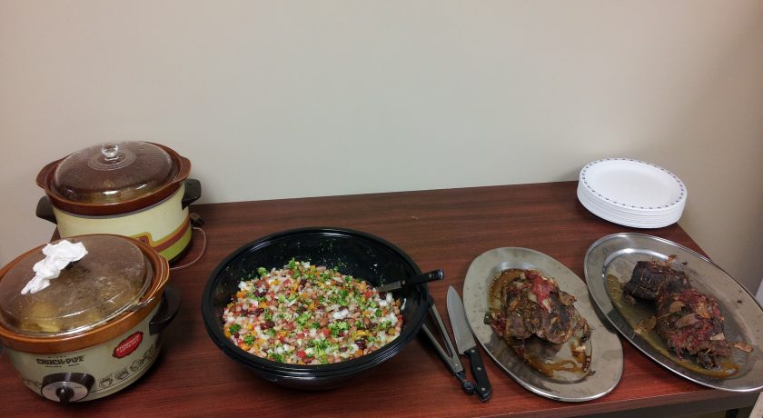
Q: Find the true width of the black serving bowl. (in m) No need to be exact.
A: The black serving bowl measures 0.4 m across.
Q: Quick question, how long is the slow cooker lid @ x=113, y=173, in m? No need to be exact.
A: Taking its longest dimension, the slow cooker lid @ x=113, y=173 measures about 0.2 m.
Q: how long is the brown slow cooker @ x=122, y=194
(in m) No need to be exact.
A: The estimated length of the brown slow cooker @ x=122, y=194 is 0.3 m.
